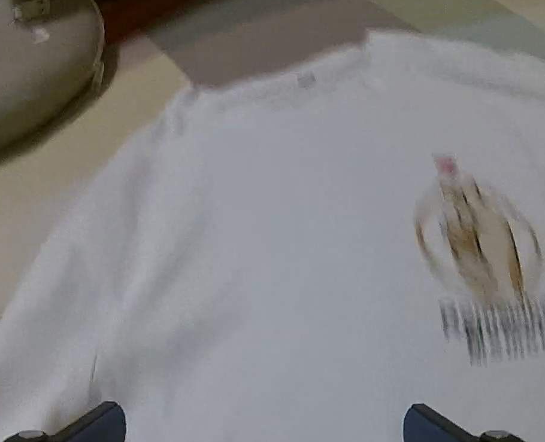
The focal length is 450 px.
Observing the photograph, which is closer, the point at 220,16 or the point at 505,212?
the point at 505,212

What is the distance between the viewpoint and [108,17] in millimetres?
452

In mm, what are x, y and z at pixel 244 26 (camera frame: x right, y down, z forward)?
(-26, -190, 403)

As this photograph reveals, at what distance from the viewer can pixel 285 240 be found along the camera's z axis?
240mm

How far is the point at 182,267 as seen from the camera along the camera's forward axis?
23.3 centimetres

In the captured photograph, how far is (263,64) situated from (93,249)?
0.205 metres

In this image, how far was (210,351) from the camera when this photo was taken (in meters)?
0.203

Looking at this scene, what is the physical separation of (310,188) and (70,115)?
0.210 meters

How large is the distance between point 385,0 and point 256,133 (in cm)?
28.0

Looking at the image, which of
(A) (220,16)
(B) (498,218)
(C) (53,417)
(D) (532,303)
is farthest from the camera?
(A) (220,16)

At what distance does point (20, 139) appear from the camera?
0.325 m

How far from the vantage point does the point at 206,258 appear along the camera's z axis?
236 mm

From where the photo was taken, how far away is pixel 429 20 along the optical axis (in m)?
0.417

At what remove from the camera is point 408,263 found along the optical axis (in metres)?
0.229

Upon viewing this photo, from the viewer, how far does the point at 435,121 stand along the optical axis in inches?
11.88

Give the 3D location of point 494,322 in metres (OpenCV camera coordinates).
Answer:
(0.114, 0.048, 0.205)

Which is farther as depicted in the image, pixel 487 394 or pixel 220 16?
pixel 220 16

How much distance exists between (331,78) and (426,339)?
0.216 m

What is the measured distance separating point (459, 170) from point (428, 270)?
84 mm

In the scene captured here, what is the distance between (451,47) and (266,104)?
7.66 inches

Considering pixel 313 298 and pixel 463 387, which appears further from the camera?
pixel 313 298

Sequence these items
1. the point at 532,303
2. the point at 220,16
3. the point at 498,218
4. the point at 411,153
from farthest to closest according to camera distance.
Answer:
1. the point at 220,16
2. the point at 411,153
3. the point at 498,218
4. the point at 532,303

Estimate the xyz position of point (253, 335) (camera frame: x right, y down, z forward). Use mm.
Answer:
(-9, 54, 208)
